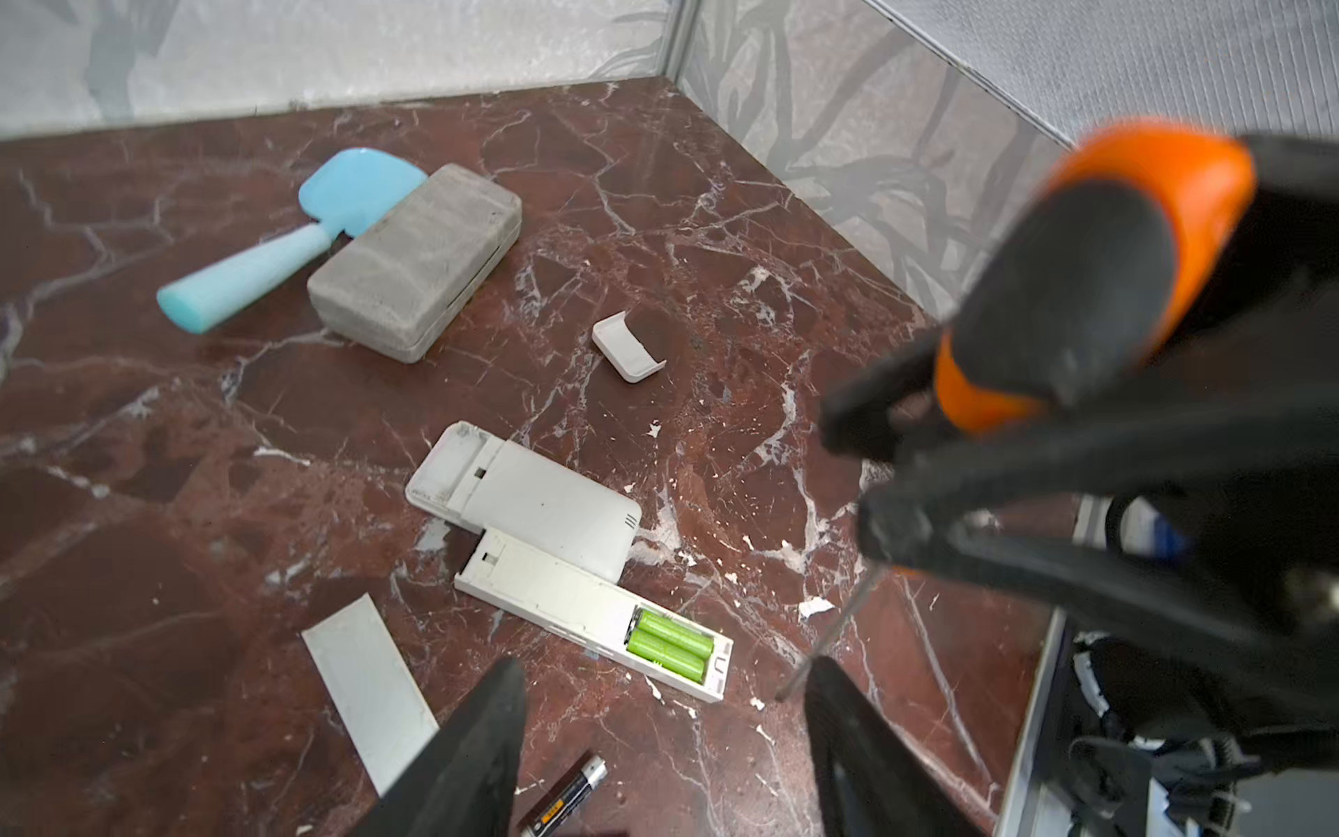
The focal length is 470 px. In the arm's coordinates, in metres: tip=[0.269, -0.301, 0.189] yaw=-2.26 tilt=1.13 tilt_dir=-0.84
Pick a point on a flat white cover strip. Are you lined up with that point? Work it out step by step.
Flat white cover strip: pixel (368, 689)
Going straight down, the gripper lands at: (547, 752)
Error right in the image ≈ -0.087 m
Error up in the image ≈ 0.022 m
Image right, in the arm's axes = (cos(yaw), sin(yaw)) = (cos(-2.26), sin(-2.26)) = (-0.636, -0.772)
Image up, in the arm's axes = (-sin(yaw), cos(yaw)) = (0.772, -0.636)
Move = error right × image right + error up × image up = -0.087 × (-0.636, -0.772) + 0.022 × (0.772, -0.636) = (0.072, 0.053) m
Goal = tip + move = (0.269, -0.301) + (0.072, 0.053) = (0.341, -0.248) m
Length of the move = √(0.072² + 0.053²) = 0.089 m
Lined up (within 0.02 m)? 0.089 ≥ 0.02, so no
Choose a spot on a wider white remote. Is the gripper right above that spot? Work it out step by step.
Wider white remote: pixel (537, 508)
Going straight down, the gripper lands at: (547, 752)
Error right in the image ≈ -0.024 m
Error up in the image ≈ 0.110 m
Image right, in the arm's axes = (cos(yaw), sin(yaw)) = (cos(-2.26), sin(-2.26)) = (-0.636, -0.772)
Image up, in the arm's axes = (-sin(yaw), cos(yaw)) = (0.772, -0.636)
Move = error right × image right + error up × image up = -0.024 × (-0.636, -0.772) + 0.110 × (0.772, -0.636) = (0.100, -0.051) m
Goal = tip + move = (0.269, -0.301) + (0.100, -0.051) = (0.369, -0.352) m
Length of the move = √(0.100² + (-0.051)²) = 0.112 m
Lined up (within 0.02 m)? 0.112 ≥ 0.02, so no
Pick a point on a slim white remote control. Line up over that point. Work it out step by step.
Slim white remote control: pixel (579, 601)
Going straight down, the gripper lands at: (547, 752)
Error right in the image ≈ 0.005 m
Error up in the image ≈ 0.062 m
Image right, in the arm's axes = (cos(yaw), sin(yaw)) = (cos(-2.26), sin(-2.26)) = (-0.636, -0.772)
Image up, in the arm's axes = (-sin(yaw), cos(yaw)) = (0.772, -0.636)
Move = error right × image right + error up × image up = 0.005 × (-0.636, -0.772) + 0.062 × (0.772, -0.636) = (0.045, -0.043) m
Goal = tip + move = (0.269, -0.301) + (0.045, -0.043) = (0.314, -0.344) m
Length of the move = √(0.045² + (-0.043)²) = 0.062 m
Lined up before moving (within 0.02 m)? 0.062 ≥ 0.02, so no
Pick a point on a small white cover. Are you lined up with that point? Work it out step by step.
Small white cover: pixel (628, 347)
Going straight down, the gripper lands at: (547, 752)
Error right in the image ≈ 0.025 m
Error up in the image ≈ 0.254 m
Image right, in the arm's axes = (cos(yaw), sin(yaw)) = (cos(-2.26), sin(-2.26)) = (-0.636, -0.772)
Image up, in the arm's axes = (-sin(yaw), cos(yaw)) = (0.772, -0.636)
Move = error right × image right + error up × image up = 0.025 × (-0.636, -0.772) + 0.254 × (0.772, -0.636) = (0.180, -0.181) m
Goal = tip + move = (0.269, -0.301) + (0.180, -0.181) = (0.449, -0.482) m
Length of the move = √(0.180² + (-0.181)²) = 0.255 m
Lined up (within 0.02 m)? 0.255 ≥ 0.02, so no
